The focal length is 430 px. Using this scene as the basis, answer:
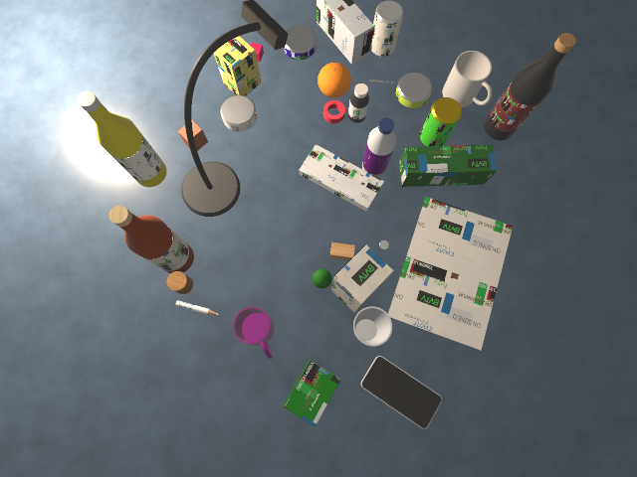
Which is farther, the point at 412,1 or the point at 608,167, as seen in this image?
the point at 412,1

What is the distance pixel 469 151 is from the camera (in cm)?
96.4

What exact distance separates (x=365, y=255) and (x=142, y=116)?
67.1cm

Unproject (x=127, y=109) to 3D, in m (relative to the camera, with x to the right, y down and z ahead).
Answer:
(-0.474, -0.321, 1.073)

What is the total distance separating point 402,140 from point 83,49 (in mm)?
859

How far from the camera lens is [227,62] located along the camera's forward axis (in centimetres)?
96.9

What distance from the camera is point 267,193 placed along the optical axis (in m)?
1.015

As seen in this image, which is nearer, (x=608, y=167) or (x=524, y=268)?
(x=524, y=268)

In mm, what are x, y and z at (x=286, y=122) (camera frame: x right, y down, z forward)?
(-80, -287, 1066)

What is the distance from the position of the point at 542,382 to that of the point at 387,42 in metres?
0.858

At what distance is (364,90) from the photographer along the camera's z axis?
969 mm

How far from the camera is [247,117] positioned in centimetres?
103.0

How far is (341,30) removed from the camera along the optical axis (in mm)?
1055

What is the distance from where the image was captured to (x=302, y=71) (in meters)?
1.107

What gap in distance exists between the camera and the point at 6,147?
104.3 cm

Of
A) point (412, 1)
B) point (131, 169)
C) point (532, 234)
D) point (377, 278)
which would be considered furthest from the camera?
point (412, 1)

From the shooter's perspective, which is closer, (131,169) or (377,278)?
(377,278)

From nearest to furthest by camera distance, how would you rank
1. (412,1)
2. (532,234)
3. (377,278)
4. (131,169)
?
(377,278), (131,169), (532,234), (412,1)

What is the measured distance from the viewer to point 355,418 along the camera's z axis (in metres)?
0.882

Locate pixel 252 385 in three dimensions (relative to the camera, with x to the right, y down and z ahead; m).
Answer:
(-0.138, 0.306, 0.898)

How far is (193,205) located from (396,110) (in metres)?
0.547

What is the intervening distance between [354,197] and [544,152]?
485 mm

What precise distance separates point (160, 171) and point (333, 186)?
1.313ft
